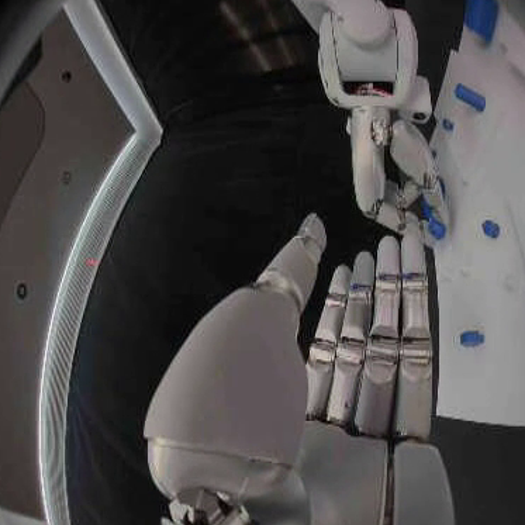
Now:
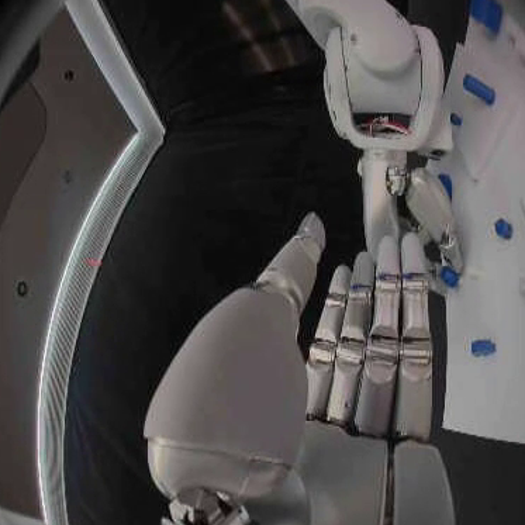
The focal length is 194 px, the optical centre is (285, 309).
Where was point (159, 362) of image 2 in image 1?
[160, 361]
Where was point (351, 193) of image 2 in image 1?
[349, 192]
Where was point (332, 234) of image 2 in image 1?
[332, 234]
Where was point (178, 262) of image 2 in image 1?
[177, 262]
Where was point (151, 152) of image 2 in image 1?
[149, 152]
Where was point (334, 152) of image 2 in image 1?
[332, 150]
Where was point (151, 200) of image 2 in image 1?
[150, 200]
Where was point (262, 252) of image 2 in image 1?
[261, 251]
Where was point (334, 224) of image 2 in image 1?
[333, 224]
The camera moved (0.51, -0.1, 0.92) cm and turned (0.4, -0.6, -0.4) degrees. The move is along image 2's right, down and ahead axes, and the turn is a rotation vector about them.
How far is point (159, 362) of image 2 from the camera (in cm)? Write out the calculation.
In image 1: (160, 361)
Lens distortion: too large to triangulate
Depth by eye: about 62.4 cm
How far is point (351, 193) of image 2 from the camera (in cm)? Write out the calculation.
In image 1: (349, 192)
Lens distortion: too large to triangulate
Depth by eye: about 73.5 cm
